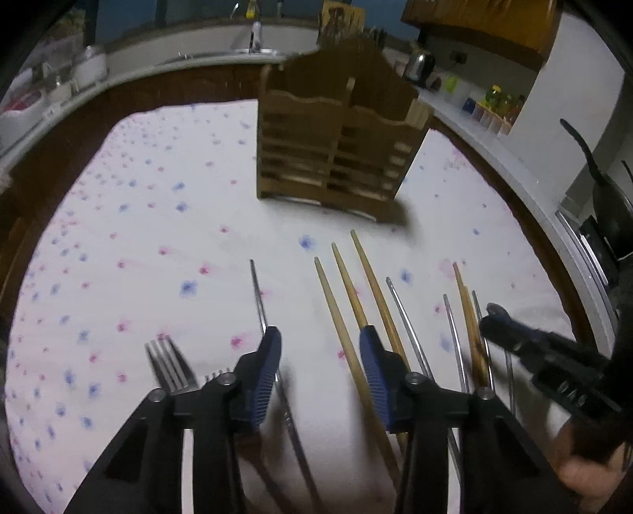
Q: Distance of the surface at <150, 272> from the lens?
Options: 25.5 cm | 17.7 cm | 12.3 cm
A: 25.5 cm
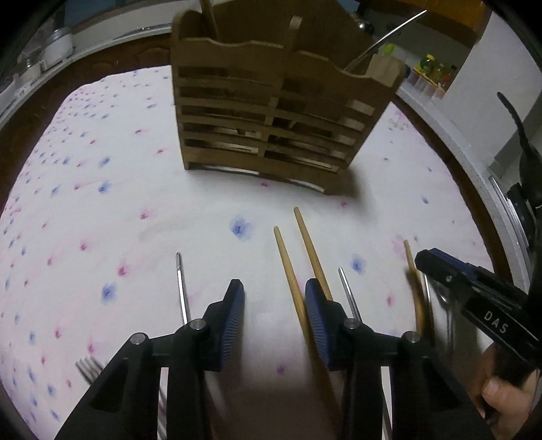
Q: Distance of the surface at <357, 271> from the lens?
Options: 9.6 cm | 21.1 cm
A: 21.1 cm
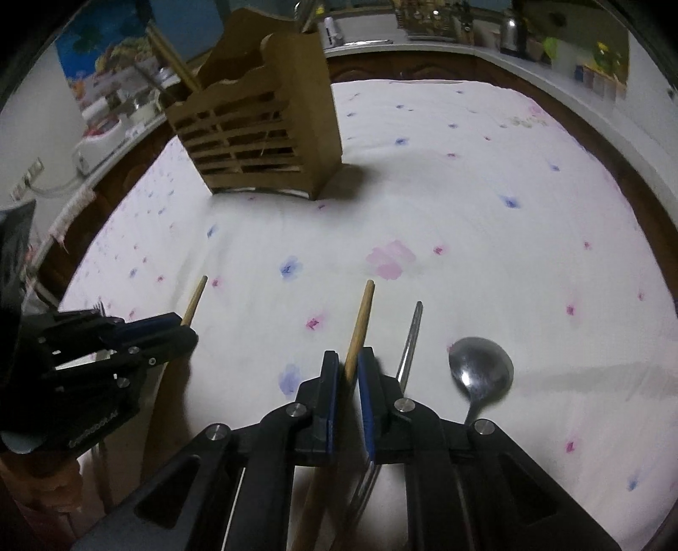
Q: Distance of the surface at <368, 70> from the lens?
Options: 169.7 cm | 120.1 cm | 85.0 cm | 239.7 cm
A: 85.0 cm
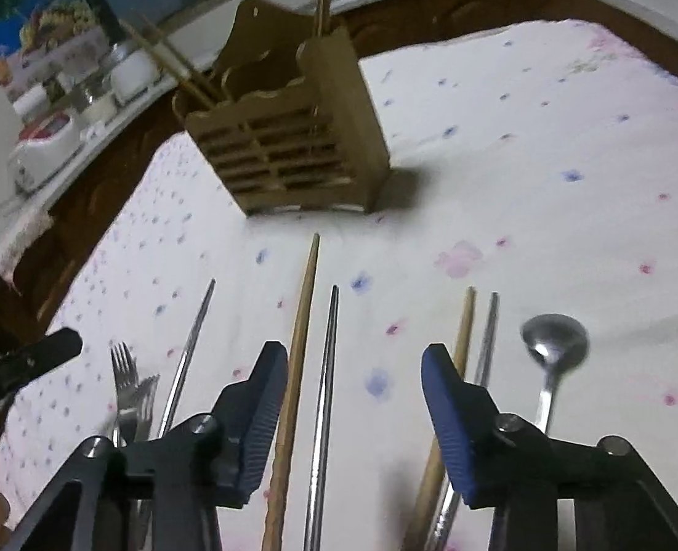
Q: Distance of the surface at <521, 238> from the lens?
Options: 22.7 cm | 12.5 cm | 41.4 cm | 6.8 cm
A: 22.7 cm
